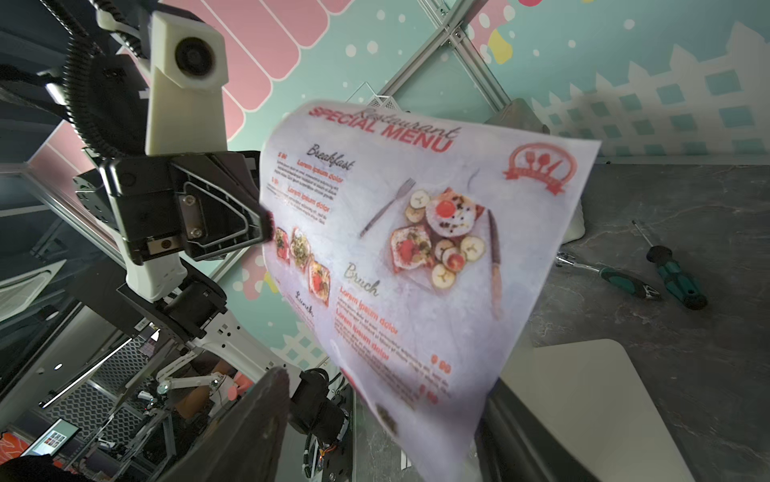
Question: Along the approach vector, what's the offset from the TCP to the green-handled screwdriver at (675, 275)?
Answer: 19.0 centimetres.

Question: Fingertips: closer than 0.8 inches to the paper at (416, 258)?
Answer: No.

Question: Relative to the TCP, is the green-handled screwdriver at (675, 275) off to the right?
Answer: Yes.

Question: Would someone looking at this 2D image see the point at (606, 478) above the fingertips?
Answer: No.

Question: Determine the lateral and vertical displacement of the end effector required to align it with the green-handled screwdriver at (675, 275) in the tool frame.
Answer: Right by 33.1 centimetres; down by 8.6 centimetres.

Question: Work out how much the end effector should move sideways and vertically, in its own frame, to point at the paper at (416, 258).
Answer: Right by 1.2 centimetres; up by 4.1 centimetres.

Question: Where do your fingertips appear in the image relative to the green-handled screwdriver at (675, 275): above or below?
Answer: Below.

